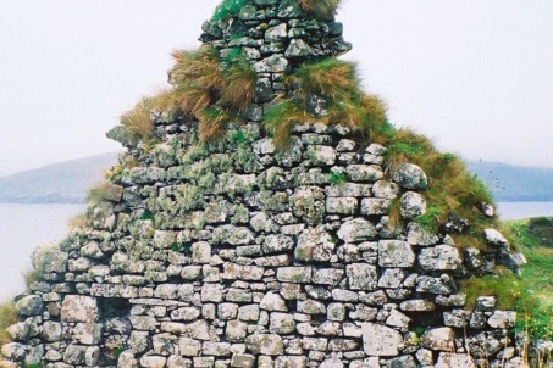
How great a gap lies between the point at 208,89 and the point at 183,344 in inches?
137

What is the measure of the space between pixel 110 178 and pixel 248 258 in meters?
2.51

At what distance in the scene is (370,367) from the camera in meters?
8.24

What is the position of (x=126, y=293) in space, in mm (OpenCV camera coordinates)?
(-2098, 1520, 9388)

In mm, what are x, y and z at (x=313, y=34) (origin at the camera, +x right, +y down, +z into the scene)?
(473, -2009, 9658)

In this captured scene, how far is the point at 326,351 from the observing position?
8.46m

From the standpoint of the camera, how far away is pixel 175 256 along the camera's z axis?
30.3ft

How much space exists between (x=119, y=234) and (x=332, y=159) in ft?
10.5

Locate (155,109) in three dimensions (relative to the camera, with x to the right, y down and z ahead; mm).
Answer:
(-1734, -1069, 9858)

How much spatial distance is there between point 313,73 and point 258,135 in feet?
3.46

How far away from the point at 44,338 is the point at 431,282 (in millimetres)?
5465

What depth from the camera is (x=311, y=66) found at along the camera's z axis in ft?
30.4

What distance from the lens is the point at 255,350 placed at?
8697mm

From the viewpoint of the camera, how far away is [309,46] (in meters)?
9.56

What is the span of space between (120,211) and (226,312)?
2.21 meters

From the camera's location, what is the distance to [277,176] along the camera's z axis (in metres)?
8.96

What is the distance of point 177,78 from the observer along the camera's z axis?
9.87m

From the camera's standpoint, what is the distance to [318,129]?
8921 mm
